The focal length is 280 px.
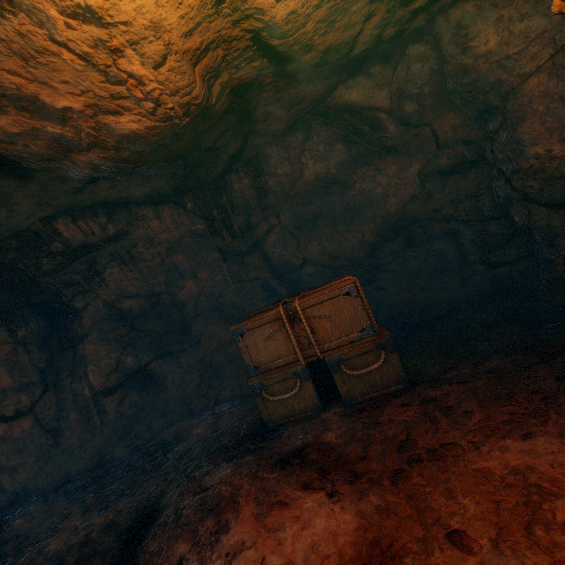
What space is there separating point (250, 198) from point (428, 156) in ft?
14.0

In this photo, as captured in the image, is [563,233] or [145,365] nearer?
[563,233]

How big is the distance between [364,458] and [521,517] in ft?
4.38

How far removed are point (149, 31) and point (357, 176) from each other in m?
5.48

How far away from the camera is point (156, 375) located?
7.25m

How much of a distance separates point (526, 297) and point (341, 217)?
426 cm

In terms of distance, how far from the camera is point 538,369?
10.5 feet

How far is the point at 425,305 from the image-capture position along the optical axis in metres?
6.68

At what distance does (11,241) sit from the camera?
5859 millimetres

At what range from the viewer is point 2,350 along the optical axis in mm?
5852

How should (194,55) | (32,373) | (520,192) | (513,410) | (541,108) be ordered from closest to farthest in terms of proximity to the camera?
(513,410) → (194,55) → (541,108) → (520,192) → (32,373)

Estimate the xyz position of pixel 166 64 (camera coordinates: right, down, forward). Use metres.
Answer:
(-1.16, -2.18, 2.83)

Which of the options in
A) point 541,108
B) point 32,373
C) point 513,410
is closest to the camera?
point 513,410

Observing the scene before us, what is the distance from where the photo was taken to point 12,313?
621 centimetres

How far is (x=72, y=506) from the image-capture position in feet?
14.7

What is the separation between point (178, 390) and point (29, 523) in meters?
3.17

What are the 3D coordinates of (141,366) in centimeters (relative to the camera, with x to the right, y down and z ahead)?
(-351, 210, 705)

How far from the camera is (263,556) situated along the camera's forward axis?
2.20m

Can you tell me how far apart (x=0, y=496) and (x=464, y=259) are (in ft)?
36.1

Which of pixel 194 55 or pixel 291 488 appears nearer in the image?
pixel 291 488

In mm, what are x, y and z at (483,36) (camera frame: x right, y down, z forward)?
(3005, -3678, 4227)

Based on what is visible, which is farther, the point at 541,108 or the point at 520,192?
the point at 520,192

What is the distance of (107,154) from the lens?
3838 mm
